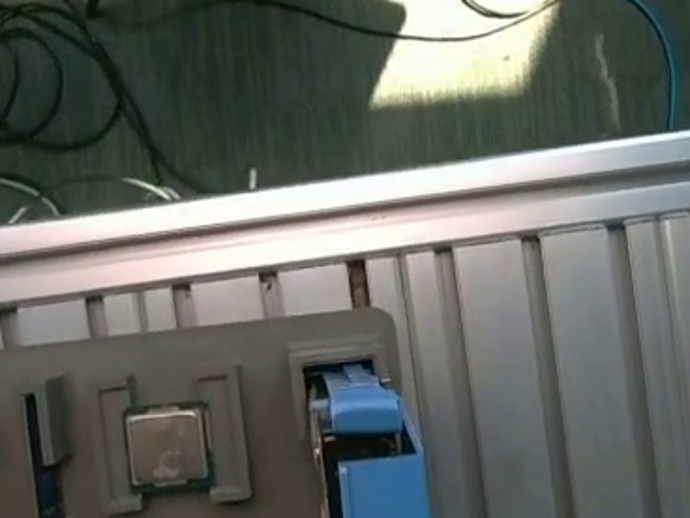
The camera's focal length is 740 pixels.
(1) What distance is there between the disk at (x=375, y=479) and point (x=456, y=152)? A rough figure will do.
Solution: approx. 104 centimetres
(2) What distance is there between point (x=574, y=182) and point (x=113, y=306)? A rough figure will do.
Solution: approx. 22 centimetres
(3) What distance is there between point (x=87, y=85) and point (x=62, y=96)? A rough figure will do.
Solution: approx. 4 centimetres
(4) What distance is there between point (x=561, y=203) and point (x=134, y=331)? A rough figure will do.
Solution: approx. 20 centimetres
